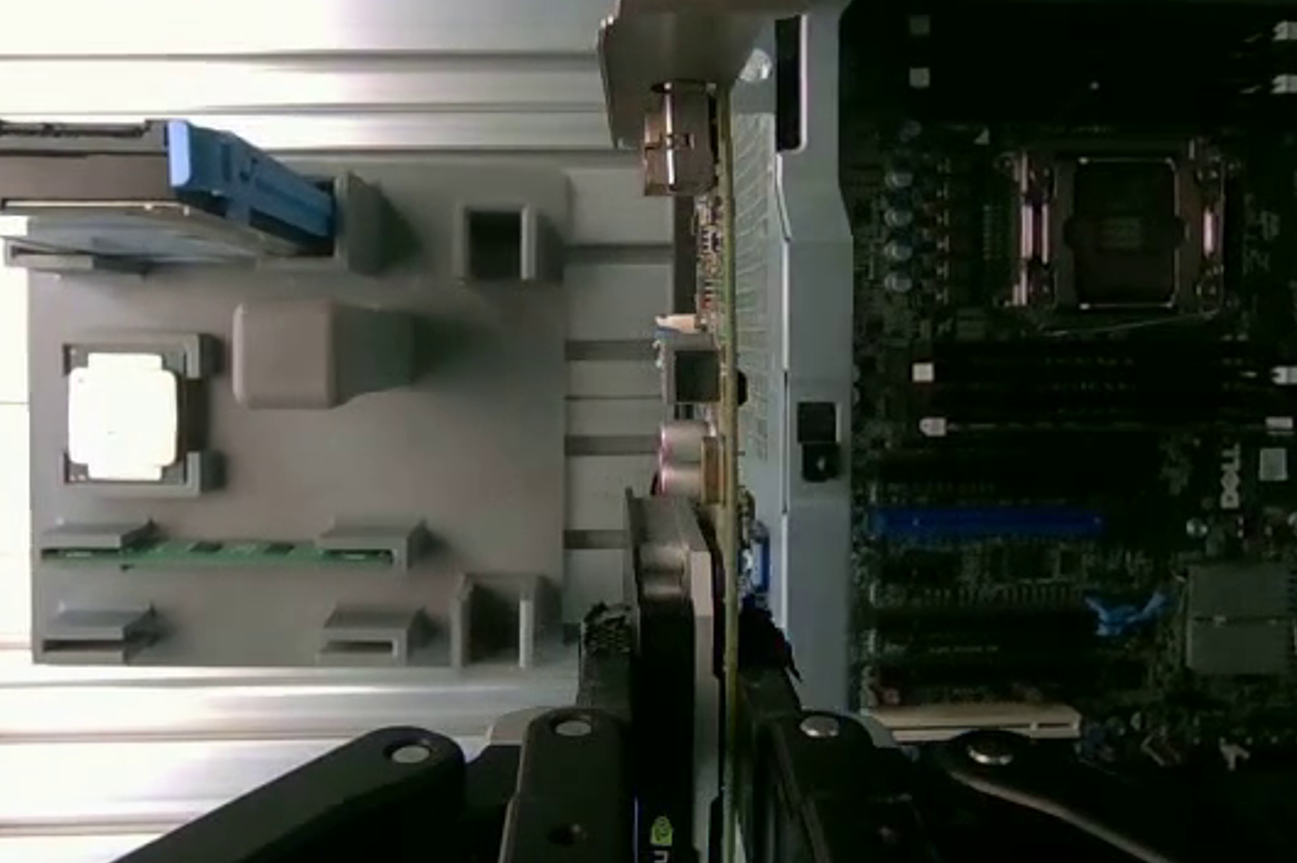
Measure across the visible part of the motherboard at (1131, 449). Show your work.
Real size ≈ 30.5 cm
Endpoints: (1131, 8), (1131, 758)
Apparent size = 758 − 8 = 750 px
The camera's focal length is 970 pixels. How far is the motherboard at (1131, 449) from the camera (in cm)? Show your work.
Depth = focal length × real size ÷ apparent size = 970 × 30.5 ÷ 750 = 39.4 cm
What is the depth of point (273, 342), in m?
0.256
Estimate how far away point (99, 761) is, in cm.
40.4
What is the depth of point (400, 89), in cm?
39.8
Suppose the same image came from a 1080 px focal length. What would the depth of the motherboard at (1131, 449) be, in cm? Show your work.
Depth = focal length × real size ÷ apparent size = 1080 × 30.5 ÷ 750 = 43.9 cm
